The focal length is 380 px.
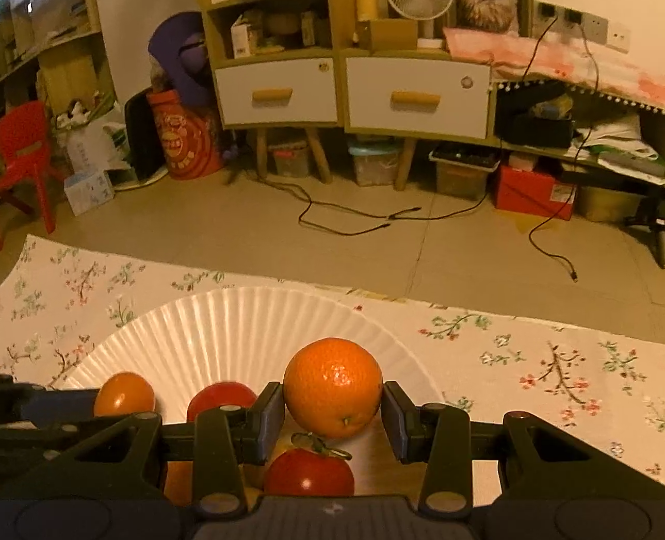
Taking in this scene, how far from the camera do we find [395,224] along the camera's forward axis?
950mm

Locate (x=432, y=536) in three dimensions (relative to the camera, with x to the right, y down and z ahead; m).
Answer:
(0.014, 0.037, 0.044)

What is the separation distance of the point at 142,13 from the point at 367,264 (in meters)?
1.37

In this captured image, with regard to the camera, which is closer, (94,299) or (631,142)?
(94,299)

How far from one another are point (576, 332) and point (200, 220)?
101.5 centimetres

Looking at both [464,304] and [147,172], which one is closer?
[464,304]

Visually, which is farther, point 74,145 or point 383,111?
point 74,145

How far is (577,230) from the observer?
0.88m

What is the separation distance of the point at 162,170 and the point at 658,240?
65.09 inches

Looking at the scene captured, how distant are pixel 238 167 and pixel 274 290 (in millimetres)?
1189

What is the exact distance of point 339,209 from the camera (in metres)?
1.03

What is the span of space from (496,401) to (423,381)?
0.06 m

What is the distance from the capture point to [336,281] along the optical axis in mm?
805

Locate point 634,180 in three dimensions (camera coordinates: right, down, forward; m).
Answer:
(0.812, -0.262, 0.779)

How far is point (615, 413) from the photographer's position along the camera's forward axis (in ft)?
0.55

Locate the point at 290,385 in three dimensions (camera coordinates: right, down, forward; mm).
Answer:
(-16, 43, 138)

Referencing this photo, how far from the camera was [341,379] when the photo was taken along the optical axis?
0.13 metres

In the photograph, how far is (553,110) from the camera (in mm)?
740

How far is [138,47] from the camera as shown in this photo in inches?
49.67

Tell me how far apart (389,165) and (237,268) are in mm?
515

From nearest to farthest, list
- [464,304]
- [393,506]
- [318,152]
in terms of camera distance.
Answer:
1. [393,506]
2. [464,304]
3. [318,152]

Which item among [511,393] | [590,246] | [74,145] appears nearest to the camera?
[511,393]

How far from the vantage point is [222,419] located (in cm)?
9.1
